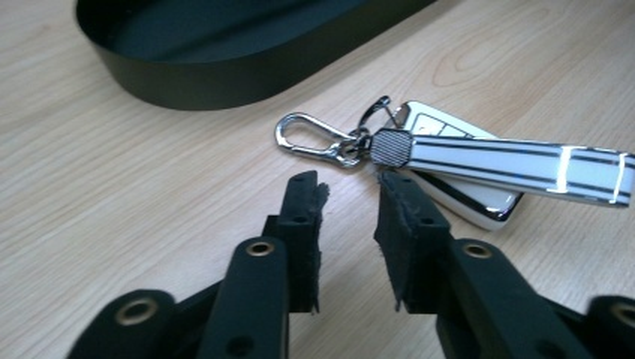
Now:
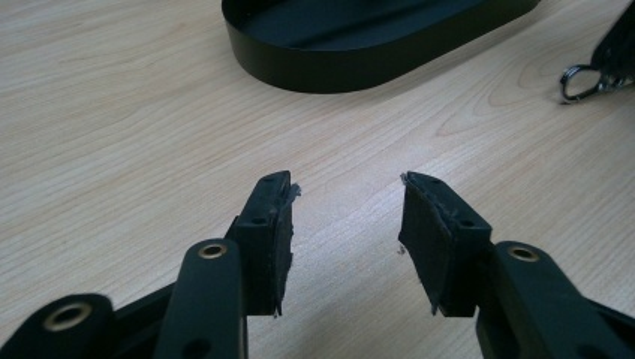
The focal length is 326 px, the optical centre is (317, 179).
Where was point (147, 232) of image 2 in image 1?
out of view
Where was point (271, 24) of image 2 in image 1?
[156, 23]
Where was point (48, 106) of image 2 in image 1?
out of view
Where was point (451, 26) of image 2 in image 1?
[355, 18]
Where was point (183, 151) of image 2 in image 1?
[29, 203]
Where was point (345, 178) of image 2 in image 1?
[229, 221]
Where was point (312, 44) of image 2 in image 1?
[202, 46]
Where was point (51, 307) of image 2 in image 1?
on the gripper
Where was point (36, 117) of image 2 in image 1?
out of view
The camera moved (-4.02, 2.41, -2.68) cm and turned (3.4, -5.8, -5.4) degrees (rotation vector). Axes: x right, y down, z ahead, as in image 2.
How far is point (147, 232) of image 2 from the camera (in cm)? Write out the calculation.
Same point in image 1: out of view, so can't triangulate
Depth ≈ 15.5 cm
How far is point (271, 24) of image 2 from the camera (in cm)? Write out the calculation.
Same point in image 1: (156, 23)
Lens distortion: small
Corrected for the turn = (156, 23) rotated by (-3.4, 5.8, 5.4) degrees = (212, 40)
Shift in x = 212 - 271 = -59 px
Pixels from centre = 212 - 317 = -105 px
Depth = (focal length * move right - pixels from centre * move ahead) / shift = (326 * (-4.02) - (-105) * (-2.68)) / (-59) = (-1310.52 - 281.4) / (-59) = -1591.92 / (-59) = 27.0 cm
